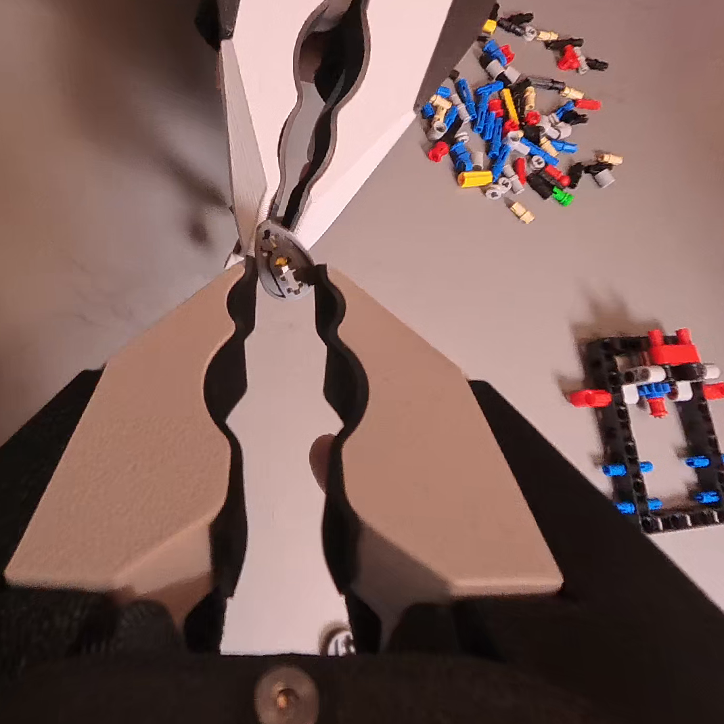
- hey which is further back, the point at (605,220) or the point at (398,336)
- the point at (605,220)
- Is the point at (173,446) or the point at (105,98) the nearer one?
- the point at (173,446)
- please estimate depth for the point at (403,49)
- about 6.2 inches
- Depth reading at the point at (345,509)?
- about 2.9 inches
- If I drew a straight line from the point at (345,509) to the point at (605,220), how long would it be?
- about 11.4 inches
